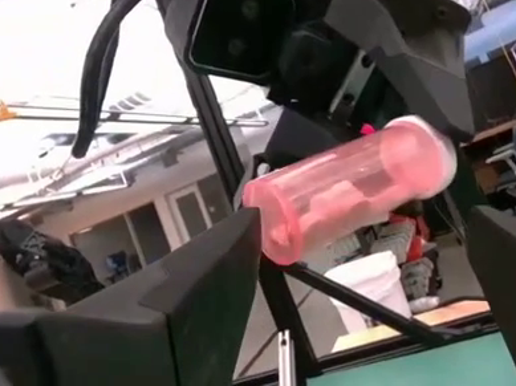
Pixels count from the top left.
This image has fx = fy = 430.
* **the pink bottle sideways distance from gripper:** left by 0.3 inches
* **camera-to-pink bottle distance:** 4.1 inches
